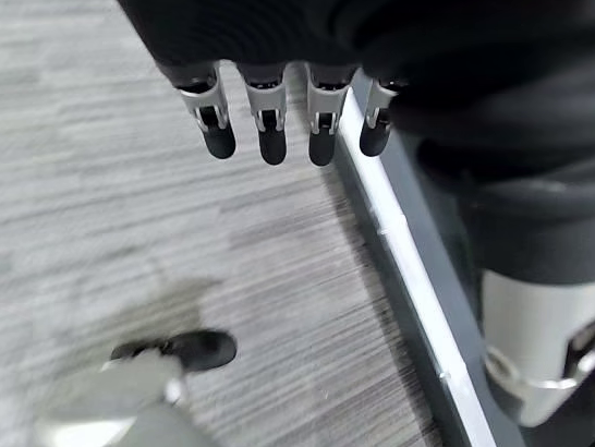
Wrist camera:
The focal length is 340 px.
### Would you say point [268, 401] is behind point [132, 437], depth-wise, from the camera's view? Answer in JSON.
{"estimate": true}

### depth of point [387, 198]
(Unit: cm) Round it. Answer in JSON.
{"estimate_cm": 59}

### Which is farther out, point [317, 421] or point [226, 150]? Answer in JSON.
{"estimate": "point [317, 421]"}

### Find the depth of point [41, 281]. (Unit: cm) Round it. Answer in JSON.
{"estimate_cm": 56}

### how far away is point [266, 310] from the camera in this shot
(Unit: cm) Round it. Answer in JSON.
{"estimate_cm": 64}

